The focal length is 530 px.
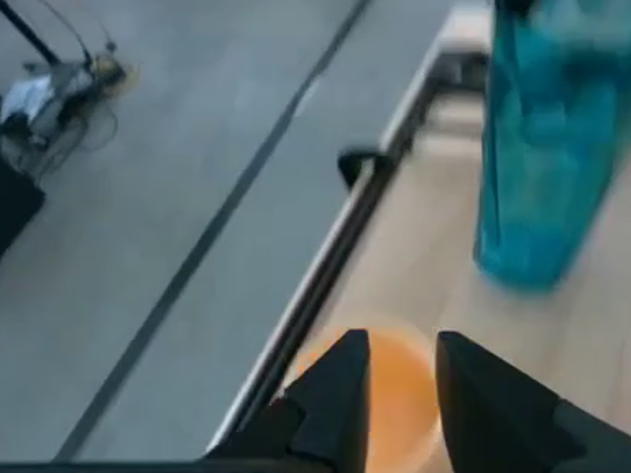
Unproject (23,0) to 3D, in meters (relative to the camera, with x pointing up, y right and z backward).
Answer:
(1.462, -1.805, -3.493)

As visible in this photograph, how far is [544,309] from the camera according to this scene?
1.094ft

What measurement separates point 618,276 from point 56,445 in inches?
73.74

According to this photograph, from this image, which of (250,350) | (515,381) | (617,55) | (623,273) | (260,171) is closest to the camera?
(515,381)

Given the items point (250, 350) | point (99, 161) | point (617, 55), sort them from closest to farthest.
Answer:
point (617, 55)
point (250, 350)
point (99, 161)

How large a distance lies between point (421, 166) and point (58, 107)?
2926mm

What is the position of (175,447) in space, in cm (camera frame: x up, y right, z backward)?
(-62.0, -40.9, -156.2)

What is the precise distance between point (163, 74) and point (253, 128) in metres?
0.87

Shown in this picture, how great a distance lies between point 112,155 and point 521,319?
2577 millimetres

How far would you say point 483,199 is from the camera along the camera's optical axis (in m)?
0.32

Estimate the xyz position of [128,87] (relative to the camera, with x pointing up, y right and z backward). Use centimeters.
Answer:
(78.7, -98.4, -293.7)

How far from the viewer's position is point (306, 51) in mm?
2523

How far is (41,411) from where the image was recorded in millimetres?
1860

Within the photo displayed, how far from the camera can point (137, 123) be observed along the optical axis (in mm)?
2703

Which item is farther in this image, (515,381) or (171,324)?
(171,324)

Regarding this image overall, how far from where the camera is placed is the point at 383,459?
0.25 metres

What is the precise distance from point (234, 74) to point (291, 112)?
20.69 inches

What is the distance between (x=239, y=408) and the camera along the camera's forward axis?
54.8 cm

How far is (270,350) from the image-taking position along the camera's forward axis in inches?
22.58

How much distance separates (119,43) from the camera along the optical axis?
3.29 m

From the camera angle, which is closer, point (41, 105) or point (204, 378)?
point (204, 378)

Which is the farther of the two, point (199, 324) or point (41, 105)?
point (41, 105)

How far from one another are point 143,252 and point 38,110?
4.185ft
